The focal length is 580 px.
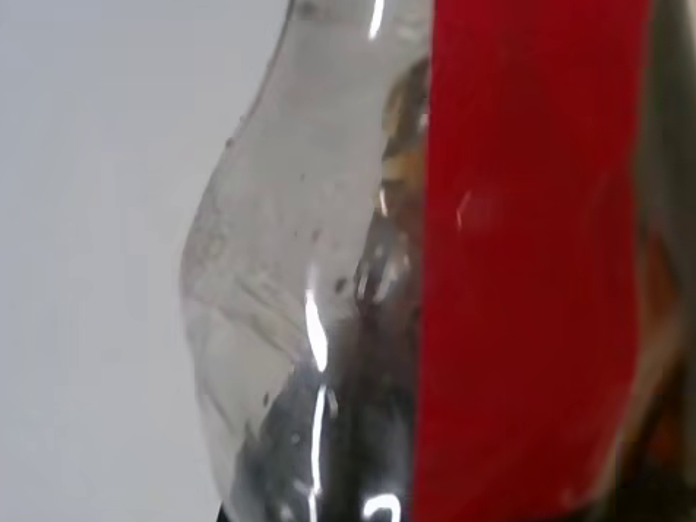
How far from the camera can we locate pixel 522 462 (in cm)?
8.0

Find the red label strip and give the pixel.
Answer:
(528, 221)

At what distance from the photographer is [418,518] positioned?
6.9 cm

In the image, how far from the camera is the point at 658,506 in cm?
6.1

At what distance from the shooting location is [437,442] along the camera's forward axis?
0.092 metres

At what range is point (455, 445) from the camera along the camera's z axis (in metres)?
0.091

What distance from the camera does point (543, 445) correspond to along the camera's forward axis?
8.7 cm
